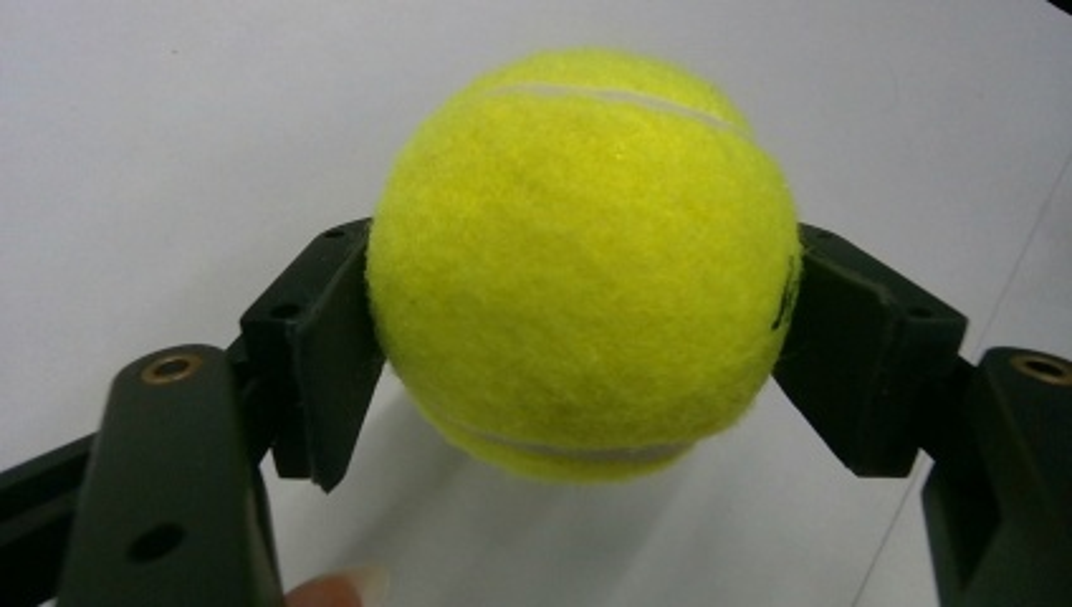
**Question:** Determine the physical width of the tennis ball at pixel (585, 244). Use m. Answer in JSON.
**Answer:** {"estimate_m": 0.067}

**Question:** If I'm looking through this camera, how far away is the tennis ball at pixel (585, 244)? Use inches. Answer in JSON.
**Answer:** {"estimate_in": 2.8}

